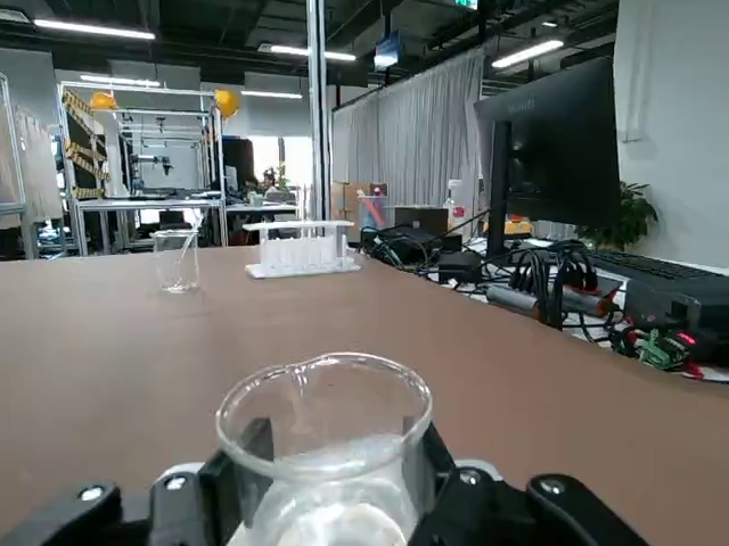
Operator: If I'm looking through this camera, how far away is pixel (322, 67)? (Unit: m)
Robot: 1.256
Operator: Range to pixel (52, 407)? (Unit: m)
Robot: 0.347
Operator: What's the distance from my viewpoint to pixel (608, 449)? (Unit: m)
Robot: 0.289
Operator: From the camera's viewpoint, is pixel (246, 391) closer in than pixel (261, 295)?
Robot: Yes
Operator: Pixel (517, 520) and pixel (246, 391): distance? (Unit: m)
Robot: 0.081
